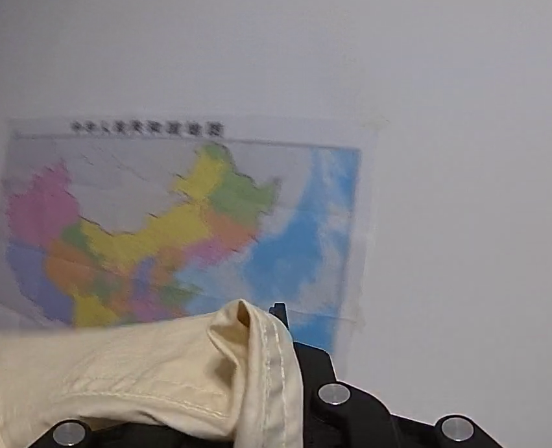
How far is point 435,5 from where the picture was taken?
0.644m

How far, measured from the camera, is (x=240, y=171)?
71.2cm

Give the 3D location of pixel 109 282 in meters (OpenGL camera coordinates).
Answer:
(-0.343, -0.122, -0.770)

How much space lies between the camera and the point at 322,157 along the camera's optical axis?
67.7 centimetres

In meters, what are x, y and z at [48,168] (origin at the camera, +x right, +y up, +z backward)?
(-0.541, 0.132, -0.837)

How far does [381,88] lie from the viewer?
0.662 metres

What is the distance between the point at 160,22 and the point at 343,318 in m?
0.724

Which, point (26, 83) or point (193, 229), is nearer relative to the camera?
point (193, 229)

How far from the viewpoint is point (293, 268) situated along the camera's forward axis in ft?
2.220

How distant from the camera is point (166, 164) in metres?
0.751

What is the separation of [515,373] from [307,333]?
1.252ft

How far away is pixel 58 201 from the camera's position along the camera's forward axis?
2.694 feet

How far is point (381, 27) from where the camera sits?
0.668m

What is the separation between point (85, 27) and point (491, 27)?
0.933 meters

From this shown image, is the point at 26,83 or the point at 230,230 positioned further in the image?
the point at 26,83

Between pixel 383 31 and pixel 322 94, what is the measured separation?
176mm

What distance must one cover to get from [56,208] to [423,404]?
86.1 centimetres

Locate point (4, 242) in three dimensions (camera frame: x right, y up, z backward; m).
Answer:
(-0.704, -0.050, -0.870)

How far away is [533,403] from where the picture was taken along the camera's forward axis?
1.815 feet

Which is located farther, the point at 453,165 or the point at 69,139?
the point at 69,139

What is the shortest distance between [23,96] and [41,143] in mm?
185
